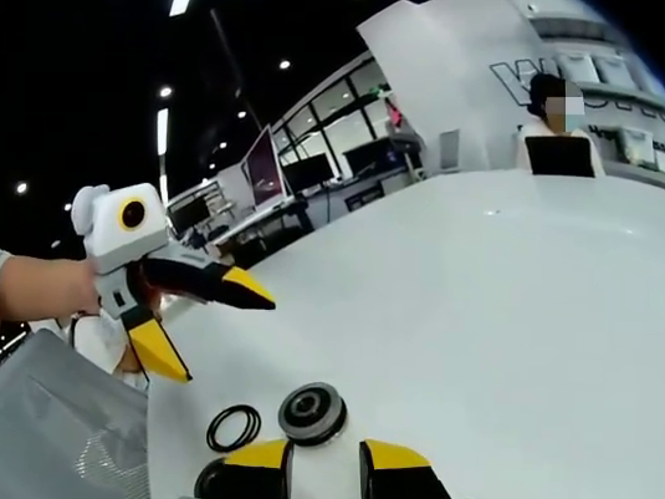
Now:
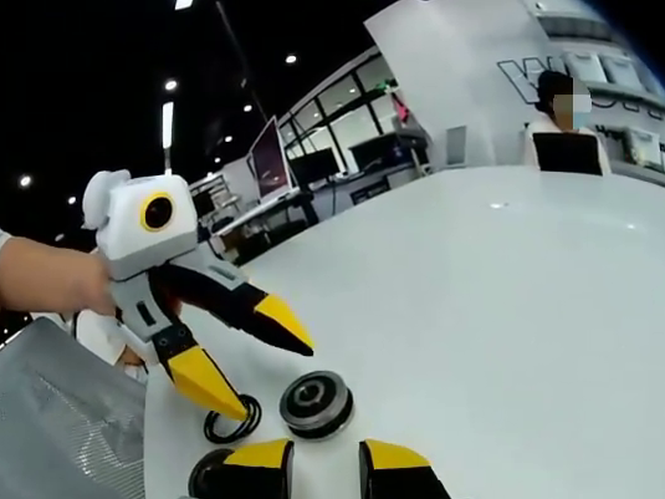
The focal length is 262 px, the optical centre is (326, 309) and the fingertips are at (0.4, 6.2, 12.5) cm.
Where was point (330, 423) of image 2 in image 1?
[325, 432]
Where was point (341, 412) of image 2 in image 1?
[335, 421]
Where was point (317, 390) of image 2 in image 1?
[313, 401]
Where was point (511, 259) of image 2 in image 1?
[503, 267]
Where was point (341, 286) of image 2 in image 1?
[336, 296]
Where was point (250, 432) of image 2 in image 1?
[251, 441]
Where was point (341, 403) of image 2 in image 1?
[335, 413]
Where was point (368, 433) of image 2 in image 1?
[367, 435]
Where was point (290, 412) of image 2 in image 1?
[288, 422]
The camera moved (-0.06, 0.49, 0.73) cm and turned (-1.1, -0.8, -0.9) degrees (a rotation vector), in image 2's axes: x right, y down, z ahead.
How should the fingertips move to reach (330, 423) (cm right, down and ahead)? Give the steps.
Match in image 1: (325, 432)
Lens distortion: small
With the camera's turn undone = (325, 432) rotated by (1.1, 0.8, 0.9) degrees = (327, 426)
Parallax in x = 327 − 330 = -3 px, too small to triangulate
Estimated depth ≈ 13.2 cm
Right of the camera ≈ 0.2 cm
Down from the camera ≈ 6.1 cm
From the fingertips = (right, down, depth) − fingertips = (0.2, 6.1, 13.2) − (0.4, 6.2, 12.5) = (-0.2, -0.1, 0.7) cm
Between the fingers? maybe
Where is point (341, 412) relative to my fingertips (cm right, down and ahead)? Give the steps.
Match in image 1: (335, 421)
Lens distortion: small
With the camera's turn undone = (335, 421) rotated by (1.1, 0.8, 0.9) degrees = (337, 415)
Parallax in x = 337 − 341 = -4 px, too small to triangulate
Estimated depth ≈ 13.5 cm
Right of the camera ≈ 0.8 cm
Down from the camera ≈ 5.6 cm
From the fingertips = (right, down, depth) − fingertips = (0.8, 5.6, 13.5) − (0.4, 6.2, 12.5) = (0.4, -0.6, 1.0) cm
Between the fingers? maybe
